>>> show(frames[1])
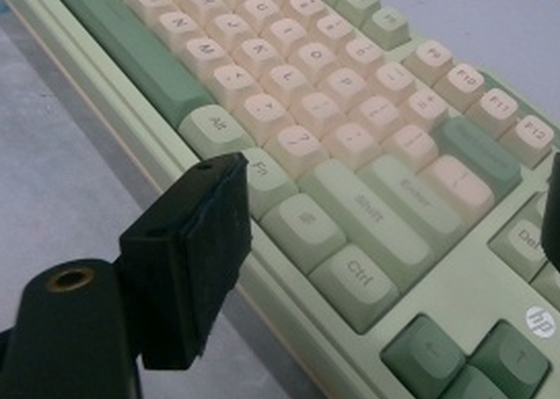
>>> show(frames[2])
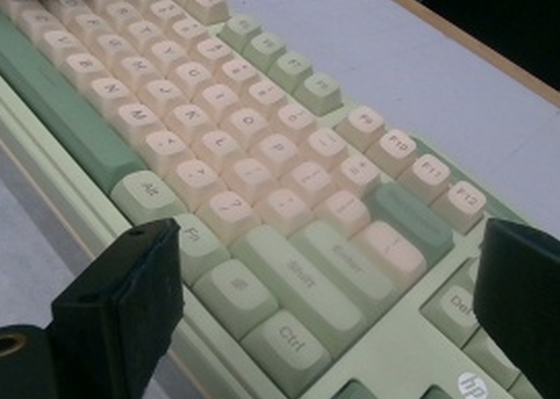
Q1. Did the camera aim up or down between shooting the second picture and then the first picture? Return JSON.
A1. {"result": "down"}

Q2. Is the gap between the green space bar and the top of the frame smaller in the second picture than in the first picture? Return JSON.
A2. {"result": "no"}

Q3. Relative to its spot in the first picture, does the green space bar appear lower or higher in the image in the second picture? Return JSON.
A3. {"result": "lower"}

